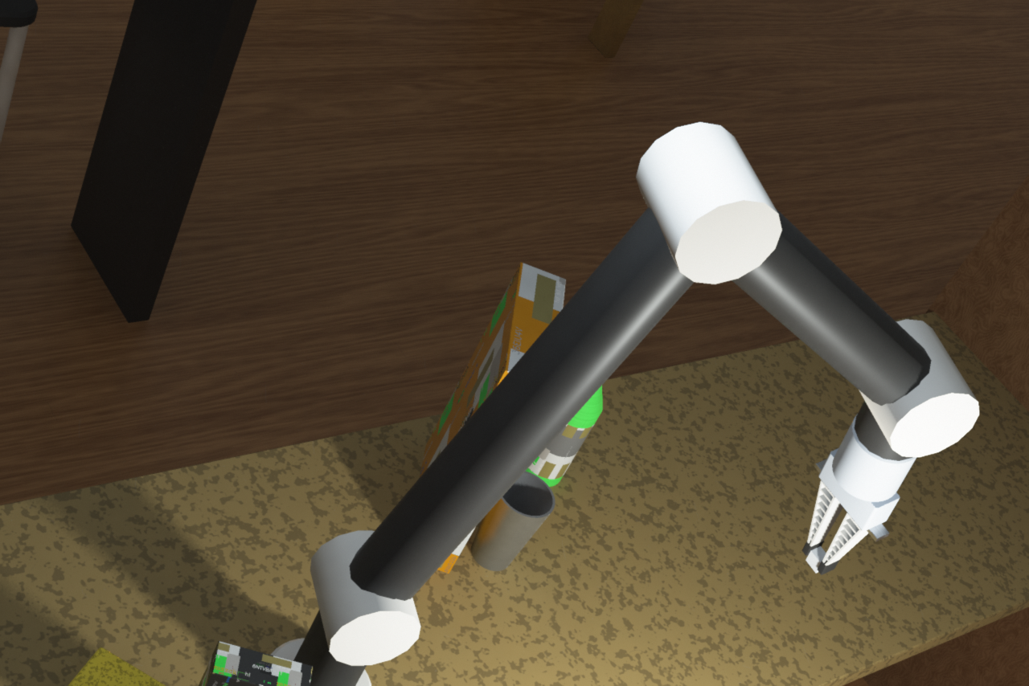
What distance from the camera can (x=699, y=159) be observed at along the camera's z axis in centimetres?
128.8

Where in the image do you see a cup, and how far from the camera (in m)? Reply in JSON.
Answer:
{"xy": [512, 522], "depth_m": 1.861}

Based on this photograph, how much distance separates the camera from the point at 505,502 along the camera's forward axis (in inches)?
72.93

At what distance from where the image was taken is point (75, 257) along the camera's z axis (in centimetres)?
298.1

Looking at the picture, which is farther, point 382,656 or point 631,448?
point 631,448

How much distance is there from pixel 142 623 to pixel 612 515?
0.648 m

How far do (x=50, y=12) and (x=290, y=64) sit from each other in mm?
536

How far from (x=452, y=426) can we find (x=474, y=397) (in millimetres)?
90

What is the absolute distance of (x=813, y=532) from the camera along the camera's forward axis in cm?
174.3

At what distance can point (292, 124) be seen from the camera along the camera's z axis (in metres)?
3.546

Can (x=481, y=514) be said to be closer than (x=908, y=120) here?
Yes

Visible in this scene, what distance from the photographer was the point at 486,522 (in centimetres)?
189.1

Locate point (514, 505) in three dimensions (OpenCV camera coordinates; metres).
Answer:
(0.000, 0.192, 1.929)

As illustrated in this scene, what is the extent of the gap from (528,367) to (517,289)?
41.2 cm

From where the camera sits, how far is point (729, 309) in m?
3.682

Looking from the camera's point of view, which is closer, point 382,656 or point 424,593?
point 382,656

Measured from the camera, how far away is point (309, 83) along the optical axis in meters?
3.685

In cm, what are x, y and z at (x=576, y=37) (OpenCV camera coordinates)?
(16.5, -81.2, 433.5)
